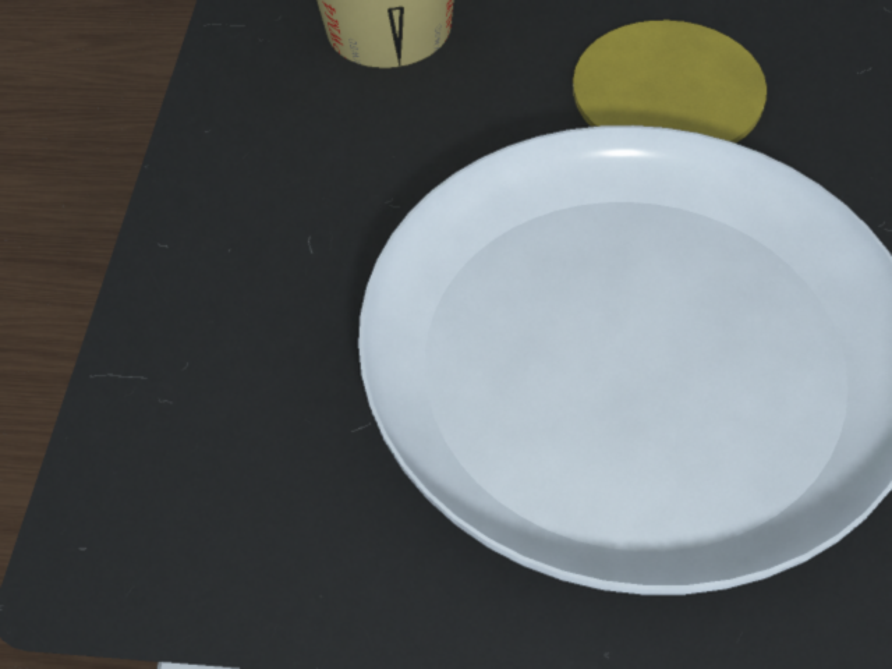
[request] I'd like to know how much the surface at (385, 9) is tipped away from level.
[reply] 85°.
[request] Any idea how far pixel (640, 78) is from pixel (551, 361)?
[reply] 17.4 cm.
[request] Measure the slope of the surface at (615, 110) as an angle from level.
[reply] 0°.
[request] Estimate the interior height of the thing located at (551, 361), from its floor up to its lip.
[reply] 2.3 cm.
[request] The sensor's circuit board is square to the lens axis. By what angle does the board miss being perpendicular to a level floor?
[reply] 55°.
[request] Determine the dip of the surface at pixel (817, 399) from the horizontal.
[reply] 0°.
